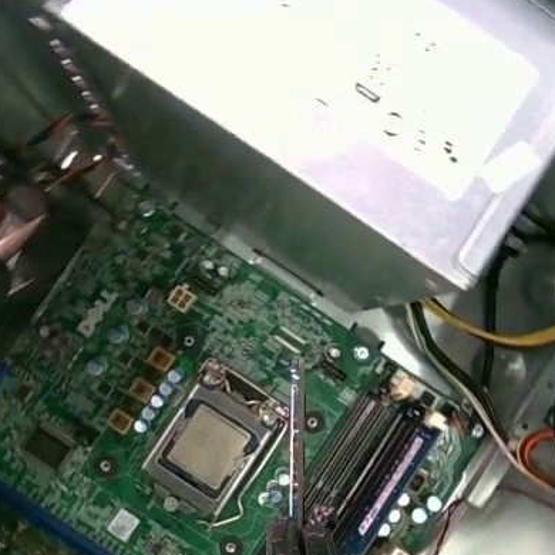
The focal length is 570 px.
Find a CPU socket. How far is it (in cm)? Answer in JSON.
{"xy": [224, 427], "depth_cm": 28.0}
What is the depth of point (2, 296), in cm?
19.7
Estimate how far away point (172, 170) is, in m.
0.237
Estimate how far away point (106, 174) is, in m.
0.257
